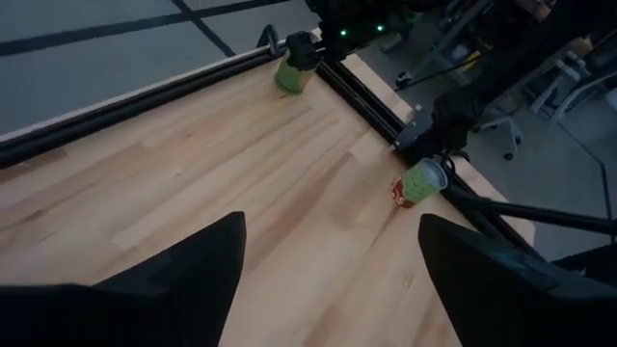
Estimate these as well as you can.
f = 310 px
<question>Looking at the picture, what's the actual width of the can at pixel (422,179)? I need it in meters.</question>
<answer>~0.057 m</answer>
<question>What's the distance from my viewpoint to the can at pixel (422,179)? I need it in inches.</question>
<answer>~21.5 in</answer>
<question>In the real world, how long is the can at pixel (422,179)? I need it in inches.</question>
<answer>~4.2 in</answer>
